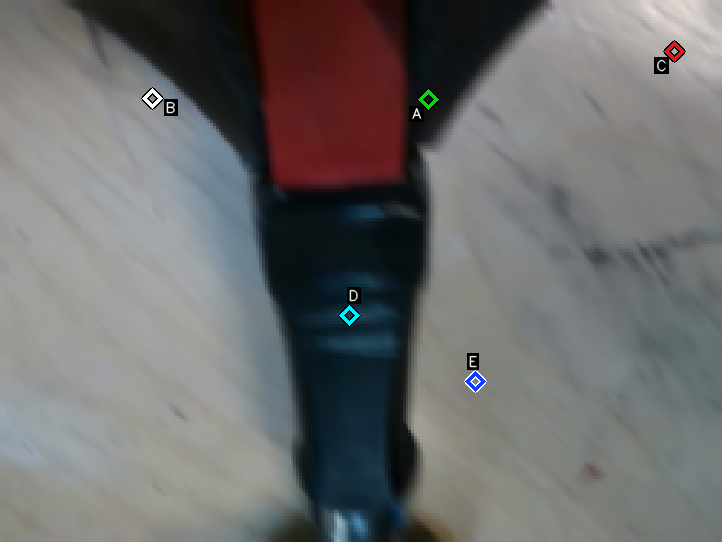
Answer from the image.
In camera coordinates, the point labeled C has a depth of 13.8 centimeters.
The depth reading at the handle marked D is 11.1 centimeters.
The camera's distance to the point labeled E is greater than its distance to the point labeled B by 2.5 centimeters.
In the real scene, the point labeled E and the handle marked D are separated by 6.6 centimeters, point to point.
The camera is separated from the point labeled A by 9.0 centimeters.
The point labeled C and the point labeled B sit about 10.5 centimeters from each other.
